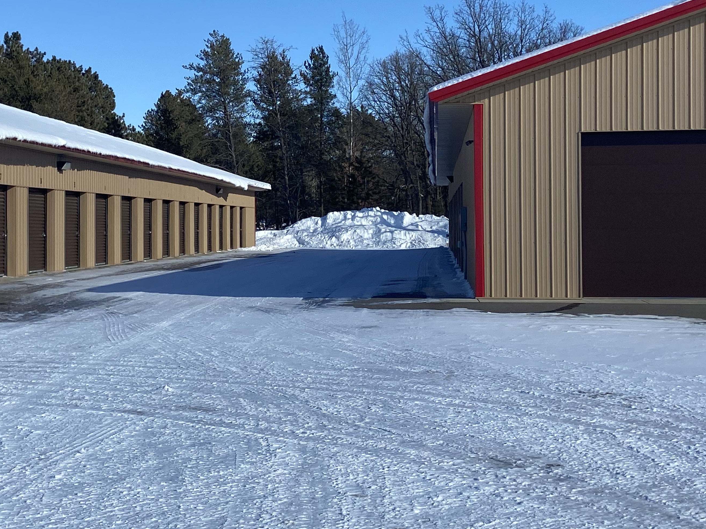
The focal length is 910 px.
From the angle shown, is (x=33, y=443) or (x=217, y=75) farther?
(x=217, y=75)

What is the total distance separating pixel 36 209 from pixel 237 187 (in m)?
20.7

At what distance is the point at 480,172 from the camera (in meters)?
15.1

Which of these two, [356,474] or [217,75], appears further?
[217,75]

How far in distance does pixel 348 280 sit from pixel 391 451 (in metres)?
15.1

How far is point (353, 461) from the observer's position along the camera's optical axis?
558 cm

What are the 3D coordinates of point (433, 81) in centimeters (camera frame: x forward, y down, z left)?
(5847, -1180, -518)

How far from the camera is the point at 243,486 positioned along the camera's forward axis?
506cm

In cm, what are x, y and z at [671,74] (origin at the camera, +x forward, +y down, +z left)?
(1483, -306, -510)

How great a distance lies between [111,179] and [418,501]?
24.8 metres

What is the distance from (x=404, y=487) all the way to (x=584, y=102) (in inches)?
440

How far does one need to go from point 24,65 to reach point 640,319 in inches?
1798

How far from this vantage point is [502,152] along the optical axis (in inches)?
593

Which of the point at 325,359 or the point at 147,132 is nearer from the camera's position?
the point at 325,359

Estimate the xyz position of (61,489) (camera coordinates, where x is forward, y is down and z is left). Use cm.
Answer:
(494, 123, 159)

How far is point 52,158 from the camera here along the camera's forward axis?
23742 mm

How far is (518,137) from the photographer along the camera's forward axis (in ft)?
49.4

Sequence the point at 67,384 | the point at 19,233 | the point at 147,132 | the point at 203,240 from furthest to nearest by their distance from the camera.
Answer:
the point at 147,132 → the point at 203,240 → the point at 19,233 → the point at 67,384

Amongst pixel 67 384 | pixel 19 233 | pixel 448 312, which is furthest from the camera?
pixel 19 233

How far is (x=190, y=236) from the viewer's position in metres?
37.7

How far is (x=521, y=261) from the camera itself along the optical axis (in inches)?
597

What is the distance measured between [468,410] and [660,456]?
5.40ft

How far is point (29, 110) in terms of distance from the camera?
48.8 m
